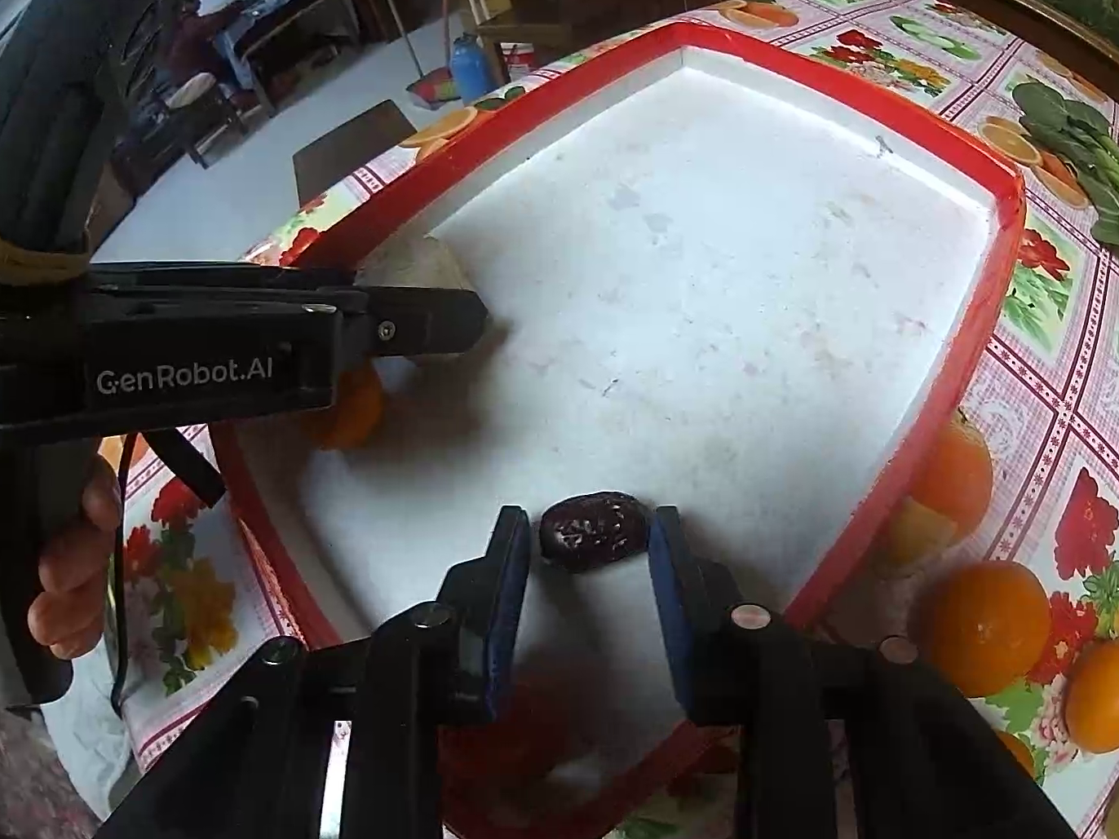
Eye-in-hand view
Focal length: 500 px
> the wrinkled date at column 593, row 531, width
About 0.7 inches.
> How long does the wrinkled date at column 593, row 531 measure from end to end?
About 1.0 inches.
